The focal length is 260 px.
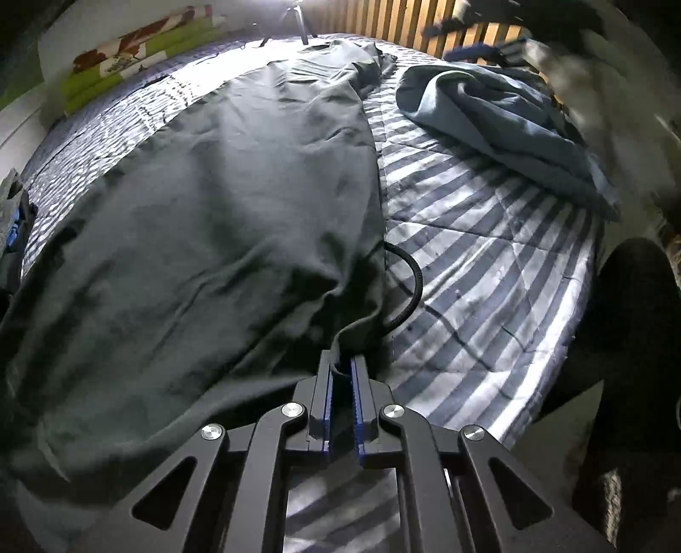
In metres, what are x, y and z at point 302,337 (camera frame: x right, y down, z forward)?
(-0.019, 0.024, 0.130)

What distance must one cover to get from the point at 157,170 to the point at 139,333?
0.153m

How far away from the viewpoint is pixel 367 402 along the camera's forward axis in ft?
0.265

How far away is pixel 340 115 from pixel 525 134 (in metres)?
0.210

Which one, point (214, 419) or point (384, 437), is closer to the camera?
point (384, 437)

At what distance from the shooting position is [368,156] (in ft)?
0.632

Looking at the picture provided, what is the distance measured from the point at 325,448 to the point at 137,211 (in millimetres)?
214

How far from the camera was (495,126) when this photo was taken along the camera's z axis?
213mm

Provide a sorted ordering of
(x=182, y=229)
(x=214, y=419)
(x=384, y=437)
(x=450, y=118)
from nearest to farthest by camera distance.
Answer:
(x=384, y=437) → (x=214, y=419) → (x=182, y=229) → (x=450, y=118)

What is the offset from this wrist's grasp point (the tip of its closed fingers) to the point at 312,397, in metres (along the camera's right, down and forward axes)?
(-0.009, 0.002, -0.046)

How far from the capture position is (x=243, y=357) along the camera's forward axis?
0.123 metres

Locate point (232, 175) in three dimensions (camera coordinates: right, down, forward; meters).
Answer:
(-0.084, -0.089, 0.179)

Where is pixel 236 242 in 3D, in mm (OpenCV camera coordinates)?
(-65, -29, 153)

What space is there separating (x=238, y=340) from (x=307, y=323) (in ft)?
0.123

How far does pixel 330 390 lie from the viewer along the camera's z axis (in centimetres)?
8.9

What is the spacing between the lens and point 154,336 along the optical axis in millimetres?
122

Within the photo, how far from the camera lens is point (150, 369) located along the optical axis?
11.2 cm

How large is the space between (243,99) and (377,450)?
0.332 metres

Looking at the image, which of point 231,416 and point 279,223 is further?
point 279,223

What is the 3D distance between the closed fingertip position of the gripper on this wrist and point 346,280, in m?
0.041

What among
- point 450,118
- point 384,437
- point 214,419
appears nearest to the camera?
point 384,437

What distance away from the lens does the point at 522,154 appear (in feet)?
0.708

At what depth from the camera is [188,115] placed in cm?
21.9

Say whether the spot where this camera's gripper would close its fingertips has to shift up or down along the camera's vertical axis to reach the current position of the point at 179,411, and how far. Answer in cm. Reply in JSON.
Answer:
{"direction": "down", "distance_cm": 2.7}

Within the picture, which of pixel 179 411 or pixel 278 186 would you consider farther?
pixel 278 186

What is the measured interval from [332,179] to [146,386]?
0.603 ft

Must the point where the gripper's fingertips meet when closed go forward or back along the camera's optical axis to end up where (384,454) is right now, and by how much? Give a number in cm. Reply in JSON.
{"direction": "back", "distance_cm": 6.8}
